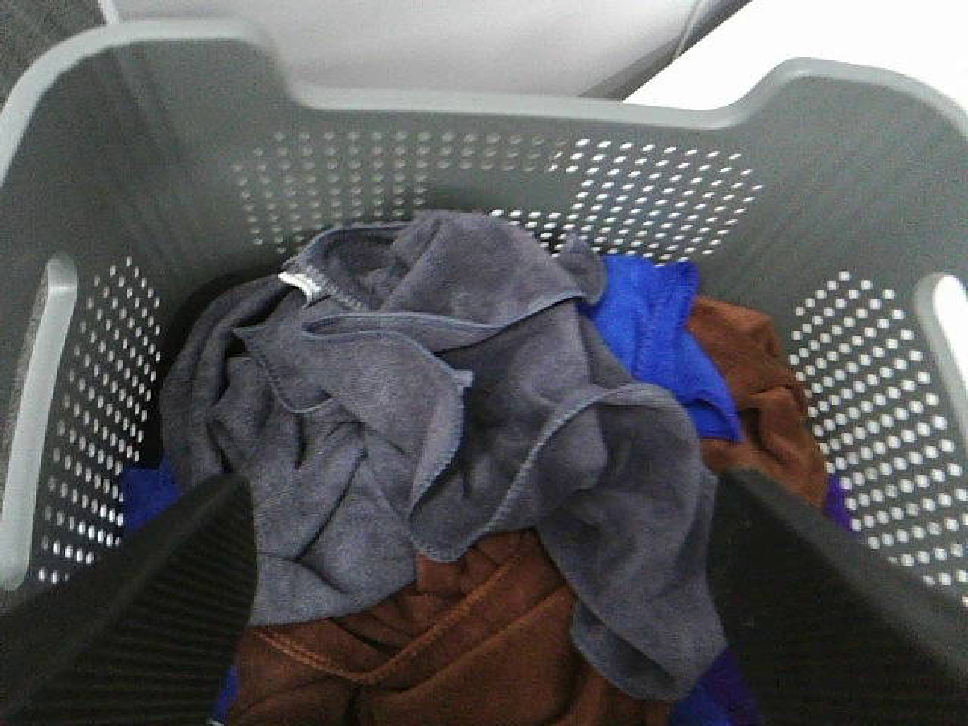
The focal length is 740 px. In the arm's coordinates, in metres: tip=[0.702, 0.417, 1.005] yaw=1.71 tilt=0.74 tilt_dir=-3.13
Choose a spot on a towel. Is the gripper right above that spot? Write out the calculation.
Towel: pixel (456, 439)
Where the gripper would land: (410, 581)
Gap right in the image ≈ 0.012 m
Gap up in the image ≈ 0.048 m
Image right, in the arm's axes = (cos(yaw), sin(yaw)) = (cos(1.71), sin(1.71)) = (-0.139, 0.990)
Image up, in the arm's axes = (-sin(yaw), cos(yaw)) = (-0.990, -0.139)
Move = gap right × image right + gap up × image up = 0.012 × (-0.139, 0.990) + 0.048 × (-0.990, -0.139) = (-0.049, 0.005) m
New position = tip + move = (0.702, 0.417) + (-0.049, 0.005) = (0.653, 0.422) m
Distance to move = √((-0.049)² + 0.005²) = 0.049 m
Lined up (within 0.02 m)? 0.049 ≥ 0.02, so no
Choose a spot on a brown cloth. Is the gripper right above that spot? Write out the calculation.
Brown cloth: pixel (456, 637)
Where the gripper would land: (410, 581)
Gap right in the image ≈ 0.019 m
Gap up in the image ≈ -0.022 m
Image right, in the arm's axes = (cos(yaw), sin(yaw)) = (cos(1.71), sin(1.71)) = (-0.139, 0.990)
Image up, in the arm's axes = (-sin(yaw), cos(yaw)) = (-0.990, -0.139)
Move = gap right × image right + gap up × image up = 0.019 × (-0.139, 0.990) + (-0.022) × (-0.990, -0.139) = (0.019, 0.022) m
New position = tip + move = (0.702, 0.417) + (0.019, 0.022) = (0.721, 0.439) m
Distance to move = √(0.019² + 0.022²) = 0.029 m
Lined up (within 0.02 m)? 0.029 ≥ 0.02, so no
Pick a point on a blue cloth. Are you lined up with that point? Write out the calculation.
Blue cloth: pixel (651, 324)
Where the gripper would land: (410, 581)
Gap right in the image ≈ 0.117 m
Gap up in the image ≈ 0.125 m
Image right, in the arm's axes = (cos(yaw), sin(yaw)) = (cos(1.71), sin(1.71)) = (-0.139, 0.990)
Image up, in the arm's axes = (-sin(yaw), cos(yaw)) = (-0.990, -0.139)
Move = gap right × image right + gap up × image up = 0.117 × (-0.139, 0.990) + 0.125 × (-0.990, -0.139) = (-0.140, 0.098) m
New position = tip + move = (0.702, 0.417) + (-0.140, 0.098) = (0.562, 0.515) m
Distance to move = √((-0.140)² + 0.098²) = 0.171 m
Lined up (within 0.02 m)? 0.171 ≥ 0.02, so no
